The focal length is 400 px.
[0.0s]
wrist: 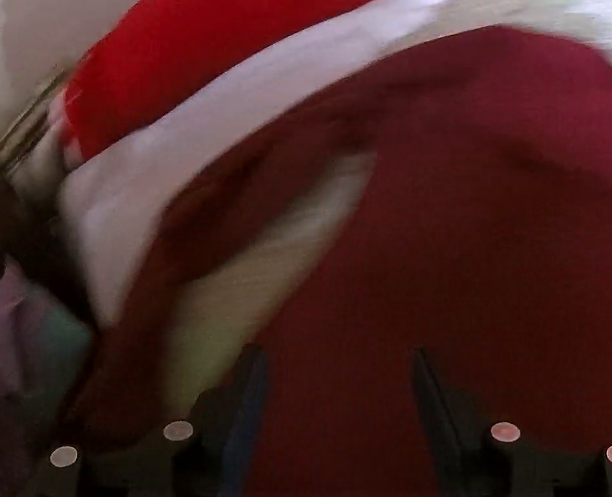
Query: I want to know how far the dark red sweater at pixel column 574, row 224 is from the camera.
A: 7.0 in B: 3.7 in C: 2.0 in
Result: A
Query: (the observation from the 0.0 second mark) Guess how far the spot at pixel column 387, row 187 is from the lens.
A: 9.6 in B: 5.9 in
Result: A
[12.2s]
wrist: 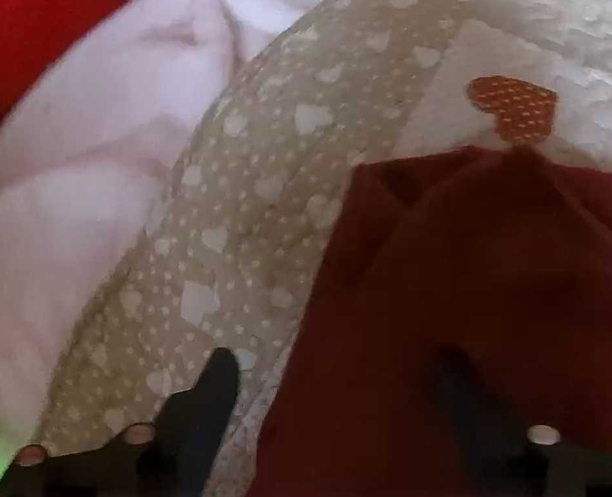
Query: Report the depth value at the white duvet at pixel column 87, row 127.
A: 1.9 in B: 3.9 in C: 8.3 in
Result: C
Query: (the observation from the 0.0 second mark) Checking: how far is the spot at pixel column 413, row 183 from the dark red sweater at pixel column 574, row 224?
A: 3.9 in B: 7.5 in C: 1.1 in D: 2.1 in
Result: A
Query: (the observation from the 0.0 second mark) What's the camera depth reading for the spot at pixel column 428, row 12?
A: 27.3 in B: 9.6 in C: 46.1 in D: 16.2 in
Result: D
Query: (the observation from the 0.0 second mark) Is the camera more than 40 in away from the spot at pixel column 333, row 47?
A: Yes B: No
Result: B
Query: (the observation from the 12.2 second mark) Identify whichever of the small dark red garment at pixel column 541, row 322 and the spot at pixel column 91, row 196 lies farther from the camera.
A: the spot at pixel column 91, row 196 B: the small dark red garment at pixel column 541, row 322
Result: A
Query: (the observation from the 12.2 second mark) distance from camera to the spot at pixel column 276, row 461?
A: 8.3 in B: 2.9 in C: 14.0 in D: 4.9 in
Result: D
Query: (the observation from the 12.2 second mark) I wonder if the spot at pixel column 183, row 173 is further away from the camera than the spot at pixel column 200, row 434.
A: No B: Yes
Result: B
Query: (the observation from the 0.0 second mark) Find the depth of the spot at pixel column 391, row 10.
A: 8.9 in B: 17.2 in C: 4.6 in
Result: B
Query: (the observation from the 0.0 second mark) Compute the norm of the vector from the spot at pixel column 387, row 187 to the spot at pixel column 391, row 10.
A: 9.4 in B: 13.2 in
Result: B
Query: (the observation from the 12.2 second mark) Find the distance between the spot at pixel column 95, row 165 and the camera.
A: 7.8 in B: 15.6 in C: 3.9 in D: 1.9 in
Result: A
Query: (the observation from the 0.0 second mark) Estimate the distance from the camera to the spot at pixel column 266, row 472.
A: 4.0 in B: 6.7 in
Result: B
